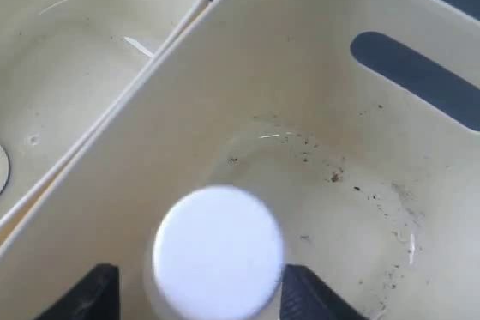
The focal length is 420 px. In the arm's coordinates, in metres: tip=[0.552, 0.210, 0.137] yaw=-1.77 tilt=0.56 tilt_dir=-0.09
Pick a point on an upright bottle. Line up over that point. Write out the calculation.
Upright bottle: at (216, 261)
Going straight down, the gripper lands at: (202, 293)
Gap right in the picture ~ 0.003 m
Gap up in the picture ~ 0.009 m
Picture right, in the arm's axes = (cos(yaw), sin(yaw)) = (cos(-1.77), sin(-1.77)) = (-0.198, -0.980)
Picture up, in the arm's axes = (-sin(yaw), cos(yaw)) = (0.980, -0.198)
Move = gap right * picture right + gap up * picture up = 0.003 * (-0.198, -0.980) + 0.009 * (0.980, -0.198) = (0.008, -0.005) m
Target = tip + move = (0.552, 0.210) + (0.008, -0.005) = (0.560, 0.205) m
Distance to move = sqrt(0.008**2 + (-0.005)**2) = 0.009 m
Lined up before the move (within 0.02 m)? 0.009 < 0.02, so yes
